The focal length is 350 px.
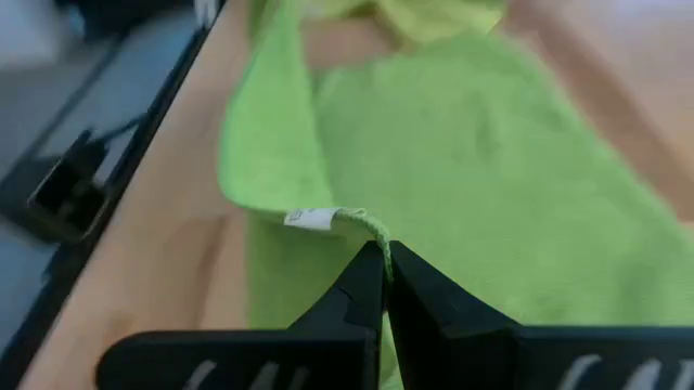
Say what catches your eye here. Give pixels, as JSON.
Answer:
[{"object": "small white tag", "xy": [311, 220]}]

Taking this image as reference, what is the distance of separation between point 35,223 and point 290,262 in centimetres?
15.8

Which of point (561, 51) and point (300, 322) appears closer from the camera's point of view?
point (300, 322)

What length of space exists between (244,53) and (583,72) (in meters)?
0.332

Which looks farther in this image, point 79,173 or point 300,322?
point 79,173

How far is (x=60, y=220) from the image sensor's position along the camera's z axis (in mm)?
217

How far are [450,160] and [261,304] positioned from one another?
0.160 m

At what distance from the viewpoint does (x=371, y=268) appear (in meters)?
0.084

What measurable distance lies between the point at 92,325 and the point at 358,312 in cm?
21.3

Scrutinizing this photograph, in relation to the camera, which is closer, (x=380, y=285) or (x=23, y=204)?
(x=380, y=285)

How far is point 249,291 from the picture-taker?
0.205 m

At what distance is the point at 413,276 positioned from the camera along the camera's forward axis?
7.9 cm

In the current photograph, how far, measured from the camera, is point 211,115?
32.0 cm

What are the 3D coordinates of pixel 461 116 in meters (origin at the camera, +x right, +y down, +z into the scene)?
(0.091, -0.064, 0.280)

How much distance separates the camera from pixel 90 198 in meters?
0.238

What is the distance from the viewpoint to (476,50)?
33.1 centimetres

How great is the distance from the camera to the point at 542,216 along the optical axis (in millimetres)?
216

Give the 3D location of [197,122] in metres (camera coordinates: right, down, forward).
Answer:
(-0.135, -0.066, 0.315)
